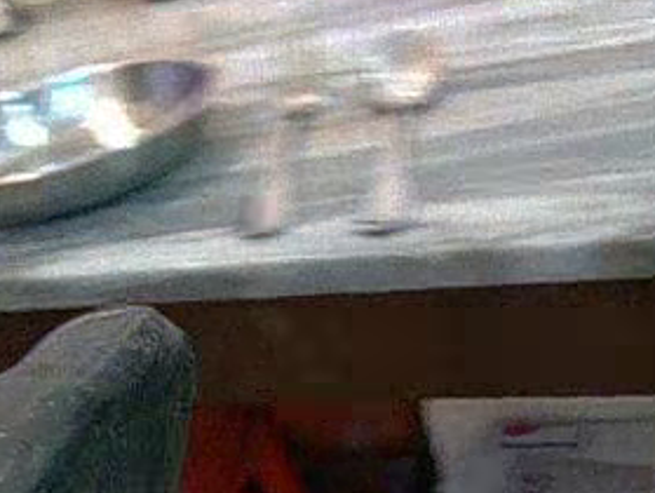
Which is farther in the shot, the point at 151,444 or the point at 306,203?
the point at 306,203

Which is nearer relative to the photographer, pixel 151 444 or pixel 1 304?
pixel 151 444

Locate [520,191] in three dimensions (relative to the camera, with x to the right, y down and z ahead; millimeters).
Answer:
(73, -21, 360)

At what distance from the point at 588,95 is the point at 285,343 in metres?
0.175

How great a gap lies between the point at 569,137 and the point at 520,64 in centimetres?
10.2

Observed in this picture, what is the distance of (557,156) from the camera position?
0.379 m

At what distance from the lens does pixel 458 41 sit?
1.775 feet

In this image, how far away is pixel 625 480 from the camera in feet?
2.713

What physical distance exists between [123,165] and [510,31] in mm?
233

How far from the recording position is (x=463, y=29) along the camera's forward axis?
0.558 meters

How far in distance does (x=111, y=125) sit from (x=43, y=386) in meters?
0.445

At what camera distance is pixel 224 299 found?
380mm

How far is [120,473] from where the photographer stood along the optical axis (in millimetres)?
82

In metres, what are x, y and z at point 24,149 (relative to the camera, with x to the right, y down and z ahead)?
(-0.153, -0.048, 0.516)

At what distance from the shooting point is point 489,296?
346mm

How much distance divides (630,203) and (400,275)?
86mm

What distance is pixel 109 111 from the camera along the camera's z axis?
20.46 inches

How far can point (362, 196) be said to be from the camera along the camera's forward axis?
0.389 meters

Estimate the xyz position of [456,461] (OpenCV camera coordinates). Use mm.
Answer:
(126, 210, 914)

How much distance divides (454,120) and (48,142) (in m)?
0.215
